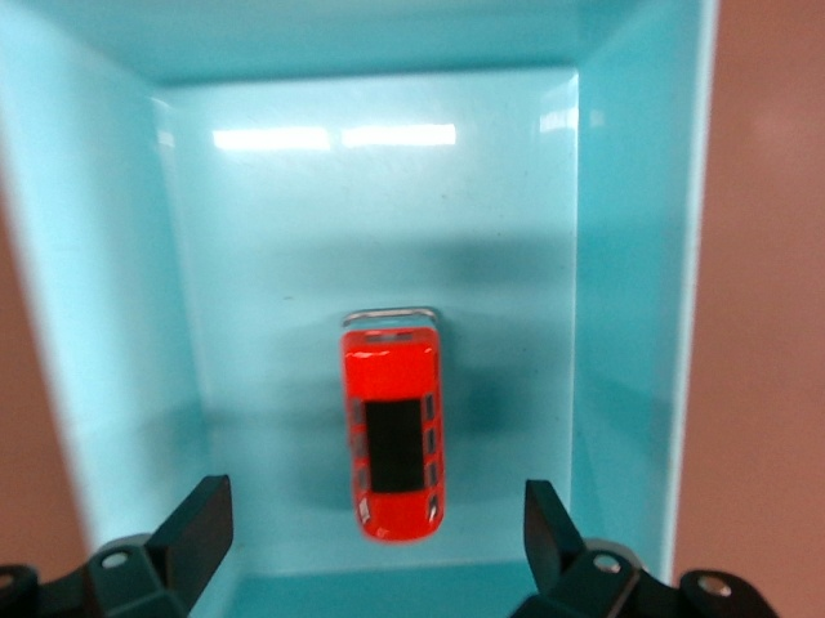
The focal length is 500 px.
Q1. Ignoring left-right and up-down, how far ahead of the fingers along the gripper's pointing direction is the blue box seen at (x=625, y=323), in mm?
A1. approximately 74 millimeters

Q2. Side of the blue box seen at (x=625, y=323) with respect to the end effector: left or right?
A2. right

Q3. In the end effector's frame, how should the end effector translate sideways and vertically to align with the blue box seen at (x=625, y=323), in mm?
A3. right 110 millimeters / up 45 millimeters

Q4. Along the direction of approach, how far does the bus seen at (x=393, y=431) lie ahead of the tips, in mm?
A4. approximately 75 millimeters

